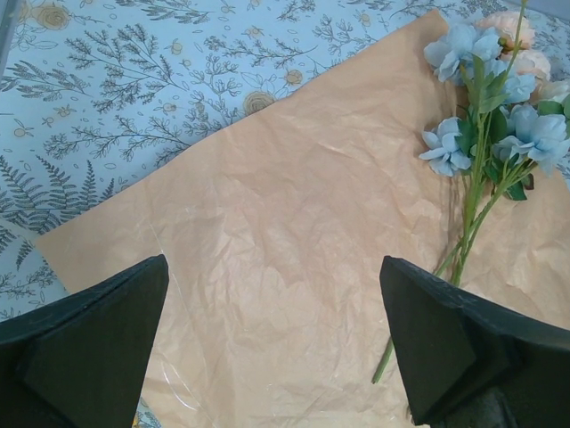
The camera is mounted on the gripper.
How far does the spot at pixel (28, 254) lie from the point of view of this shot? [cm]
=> Close to 32.2 cm.
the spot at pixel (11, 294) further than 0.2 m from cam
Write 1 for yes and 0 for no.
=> 1
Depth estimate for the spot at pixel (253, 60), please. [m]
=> 0.420 m.
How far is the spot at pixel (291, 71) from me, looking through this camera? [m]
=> Depth: 0.430 m.
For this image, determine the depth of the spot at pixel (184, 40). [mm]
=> About 402 mm from the camera.
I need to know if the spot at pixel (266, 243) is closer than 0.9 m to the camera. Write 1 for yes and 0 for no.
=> 1
